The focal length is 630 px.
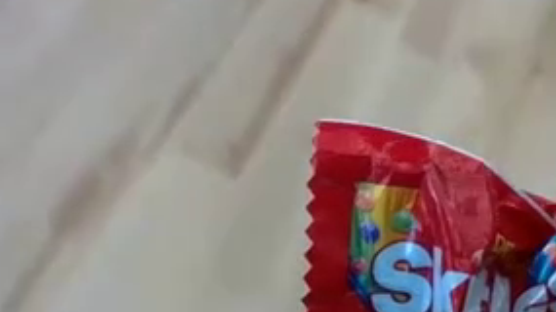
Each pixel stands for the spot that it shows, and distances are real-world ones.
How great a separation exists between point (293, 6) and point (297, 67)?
48mm

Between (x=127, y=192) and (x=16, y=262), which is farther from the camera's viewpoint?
(x=127, y=192)

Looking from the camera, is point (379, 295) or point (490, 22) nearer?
point (379, 295)

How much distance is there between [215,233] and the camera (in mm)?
322

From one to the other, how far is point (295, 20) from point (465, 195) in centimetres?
31.8

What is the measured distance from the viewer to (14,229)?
316 millimetres

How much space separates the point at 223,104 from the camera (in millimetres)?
366

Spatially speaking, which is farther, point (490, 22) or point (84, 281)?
point (490, 22)

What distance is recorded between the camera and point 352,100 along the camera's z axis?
37.5cm

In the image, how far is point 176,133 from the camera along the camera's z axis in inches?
13.89

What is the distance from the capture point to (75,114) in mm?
354

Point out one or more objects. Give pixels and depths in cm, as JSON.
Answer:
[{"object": "red candy pack", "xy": [447, 275], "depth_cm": 9.8}]

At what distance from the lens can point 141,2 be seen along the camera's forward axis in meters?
0.401

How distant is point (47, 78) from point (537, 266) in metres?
0.315

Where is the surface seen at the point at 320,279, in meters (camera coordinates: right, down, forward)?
(0.007, 0.020, 0.102)

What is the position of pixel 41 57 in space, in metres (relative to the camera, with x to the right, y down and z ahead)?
(-0.122, -0.050, 0.372)

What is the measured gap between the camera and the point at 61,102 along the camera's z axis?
357mm

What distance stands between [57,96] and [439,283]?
30.0cm
